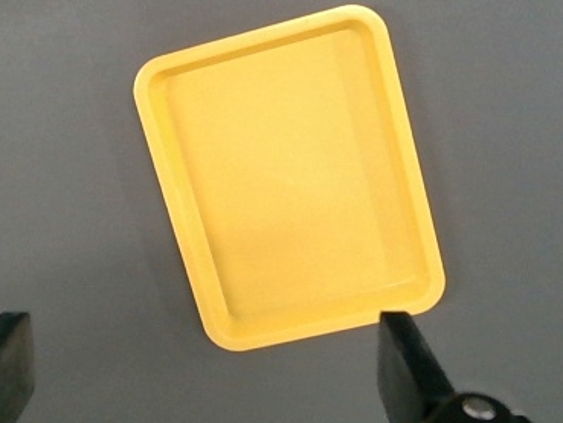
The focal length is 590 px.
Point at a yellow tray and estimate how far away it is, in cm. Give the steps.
Location: (278, 130)
Endpoints: (253, 31), (326, 332)
Span in pixels = √((326 - 253)² + (332 - 31)²) = 310 px
Physical span ≈ 33.5 cm
Distance = focal length · physical span / span in pixels = 590 · 33.5 / 310 = 63.8 cm
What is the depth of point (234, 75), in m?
0.631
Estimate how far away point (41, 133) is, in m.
0.667
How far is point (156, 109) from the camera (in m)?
0.623
